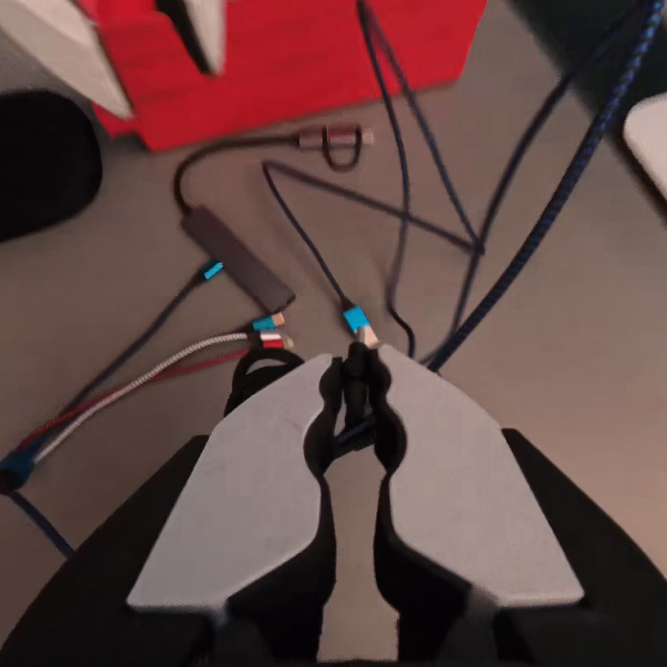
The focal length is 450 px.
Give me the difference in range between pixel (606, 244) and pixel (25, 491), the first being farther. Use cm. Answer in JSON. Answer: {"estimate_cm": 4.9}
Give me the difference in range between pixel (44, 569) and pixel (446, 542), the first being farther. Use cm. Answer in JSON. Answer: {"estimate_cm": 19.9}
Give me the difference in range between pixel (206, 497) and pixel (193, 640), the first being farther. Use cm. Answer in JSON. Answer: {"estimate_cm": 2.2}
